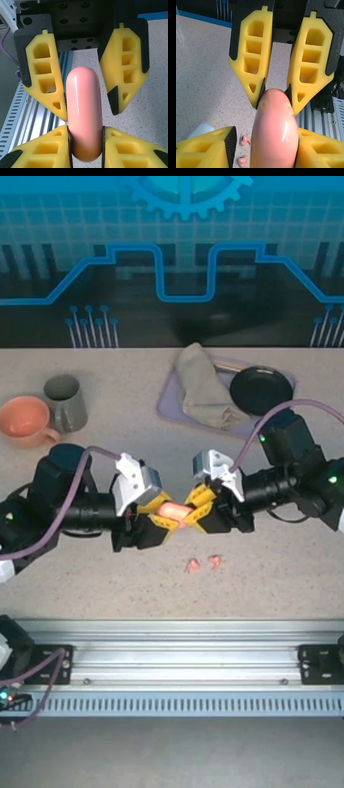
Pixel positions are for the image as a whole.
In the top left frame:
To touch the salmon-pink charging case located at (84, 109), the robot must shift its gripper 0.2 centimetres left, 2.3 centimetres up and 0.4 centimetres back.
